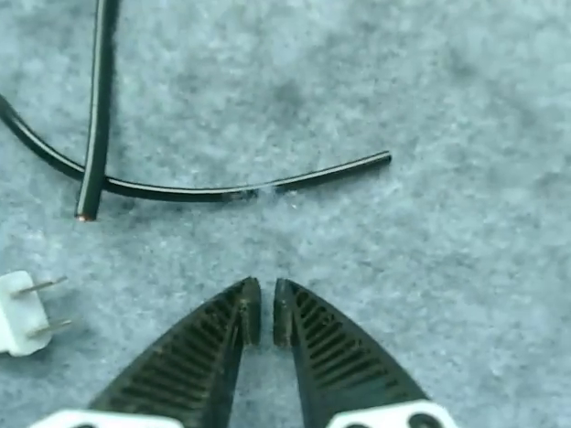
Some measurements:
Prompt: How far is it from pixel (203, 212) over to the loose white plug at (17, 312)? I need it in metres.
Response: 0.061 m

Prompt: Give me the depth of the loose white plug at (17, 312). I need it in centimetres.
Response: 12.2 cm

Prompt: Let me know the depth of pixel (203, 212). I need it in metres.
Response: 0.121 m

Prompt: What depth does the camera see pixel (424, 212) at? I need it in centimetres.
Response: 11.6 cm

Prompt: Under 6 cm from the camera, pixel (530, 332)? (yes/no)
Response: no

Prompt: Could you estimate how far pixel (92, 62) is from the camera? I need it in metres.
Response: 0.121 m

